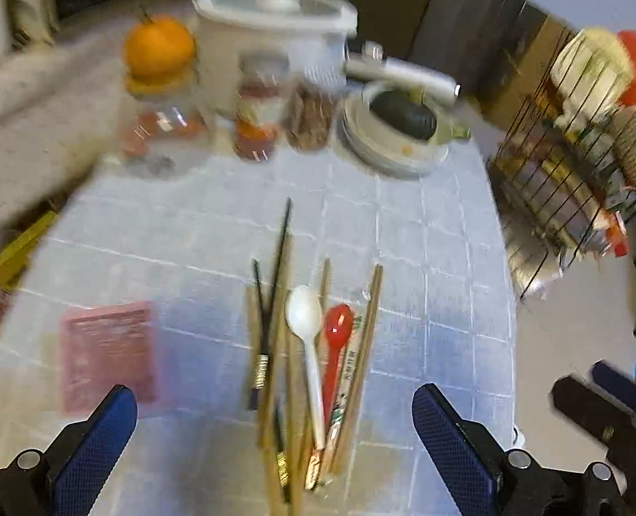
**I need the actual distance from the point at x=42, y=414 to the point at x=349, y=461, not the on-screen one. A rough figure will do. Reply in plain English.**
31 cm or so.

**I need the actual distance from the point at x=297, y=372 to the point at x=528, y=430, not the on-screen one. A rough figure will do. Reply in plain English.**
65 cm or so.

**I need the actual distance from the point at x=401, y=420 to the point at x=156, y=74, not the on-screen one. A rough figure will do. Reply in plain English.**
44 cm or so.

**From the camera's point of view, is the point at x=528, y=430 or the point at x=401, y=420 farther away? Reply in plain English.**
The point at x=528, y=430 is more distant.

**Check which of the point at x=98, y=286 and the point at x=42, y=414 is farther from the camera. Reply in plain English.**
My answer is the point at x=98, y=286.

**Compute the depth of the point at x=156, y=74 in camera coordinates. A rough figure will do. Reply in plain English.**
Its depth is about 30 cm.

